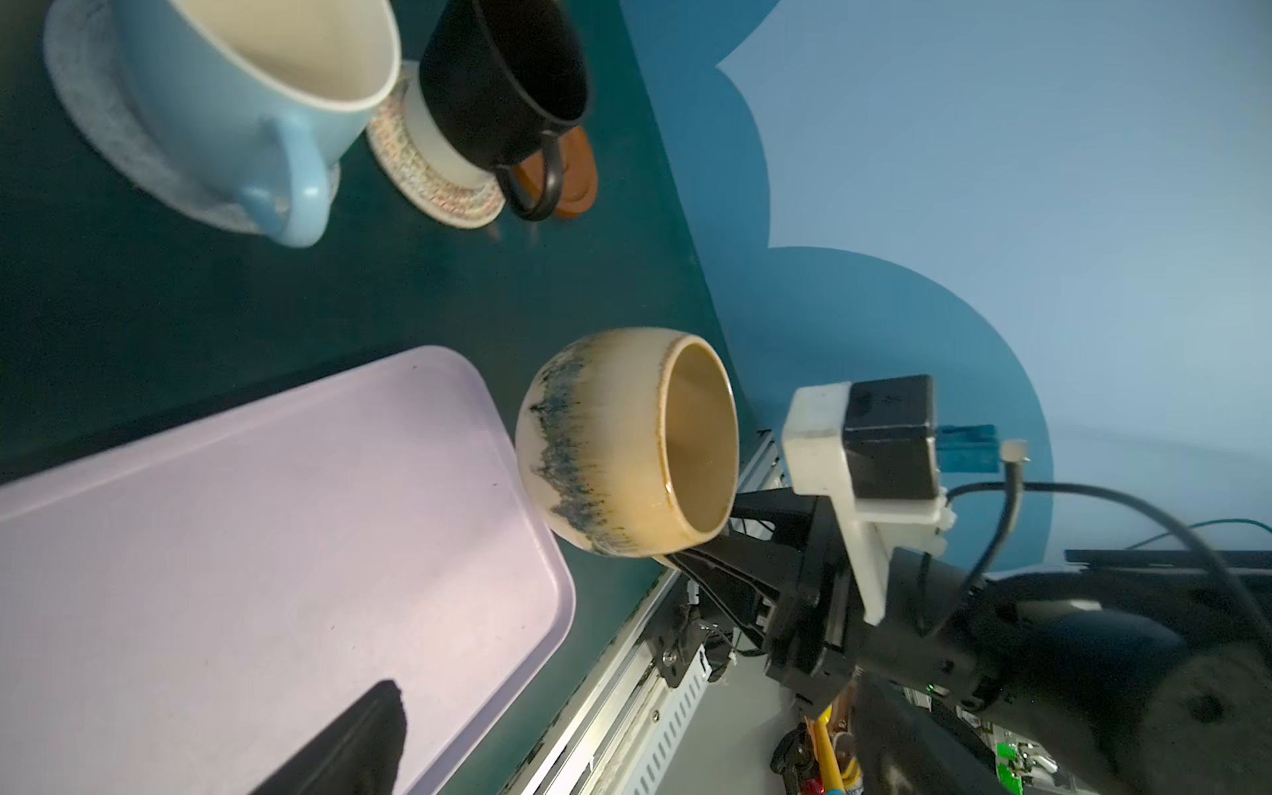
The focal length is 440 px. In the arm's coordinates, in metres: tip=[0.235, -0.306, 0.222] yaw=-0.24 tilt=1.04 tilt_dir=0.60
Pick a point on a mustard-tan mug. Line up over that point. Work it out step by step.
Mustard-tan mug: pixel (620, 454)
Spot straight below the gripper: (313, 606)
Gap right in the picture: about 0.048 m
Gap up in the picture: about 0.058 m
Picture right, in the arm's axes = (cos(yaw), sin(yaw)) = (cos(-0.24), sin(-0.24)) = (0.971, -0.238)
Picture up, in the arm's axes = (-sin(yaw), cos(yaw)) = (0.238, 0.971)
Move = gap right * picture right + gap up * picture up = 0.048 * (0.971, -0.238) + 0.058 * (0.238, 0.971) = (0.060, 0.045) m
Goal = tip + move = (0.235, -0.306) + (0.060, 0.045) = (0.295, -0.261) m
Length of the move = sqrt(0.060^2 + 0.045^2) = 0.075 m
Lined up already (within 0.02 m)? 0.075 >= 0.02, so no
